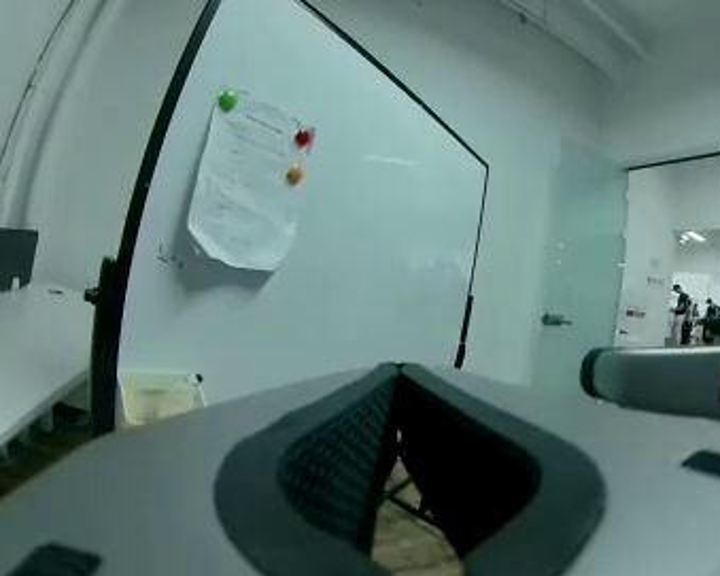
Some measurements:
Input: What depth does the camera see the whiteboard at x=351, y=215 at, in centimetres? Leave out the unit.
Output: 71.7
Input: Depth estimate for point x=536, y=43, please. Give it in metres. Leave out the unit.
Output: 1.942
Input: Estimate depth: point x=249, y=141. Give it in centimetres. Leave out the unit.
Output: 51.8
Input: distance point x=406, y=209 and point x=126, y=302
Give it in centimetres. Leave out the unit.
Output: 67.2
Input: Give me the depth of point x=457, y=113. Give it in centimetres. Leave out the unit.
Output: 177.0
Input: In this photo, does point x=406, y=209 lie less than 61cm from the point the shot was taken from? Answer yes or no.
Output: No
